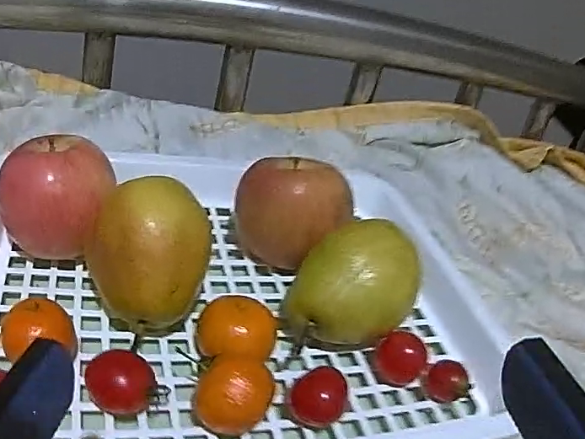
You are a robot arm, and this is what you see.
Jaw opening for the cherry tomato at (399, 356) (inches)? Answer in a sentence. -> It measures about 1.2 in.
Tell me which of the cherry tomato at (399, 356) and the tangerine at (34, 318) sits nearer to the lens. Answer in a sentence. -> The tangerine is closer to the camera.
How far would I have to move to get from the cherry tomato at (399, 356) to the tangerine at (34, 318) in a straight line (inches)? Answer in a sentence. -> That's roughly 7.4 in.
